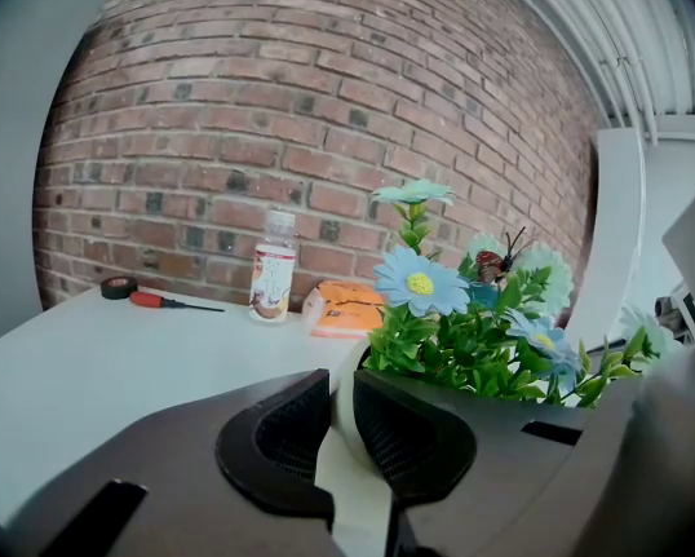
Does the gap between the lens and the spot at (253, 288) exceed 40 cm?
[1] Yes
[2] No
2

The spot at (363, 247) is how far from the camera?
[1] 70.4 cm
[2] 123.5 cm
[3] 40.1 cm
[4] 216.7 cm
3

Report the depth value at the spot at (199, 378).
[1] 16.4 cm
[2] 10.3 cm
1

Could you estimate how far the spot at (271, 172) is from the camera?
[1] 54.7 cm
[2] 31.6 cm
2

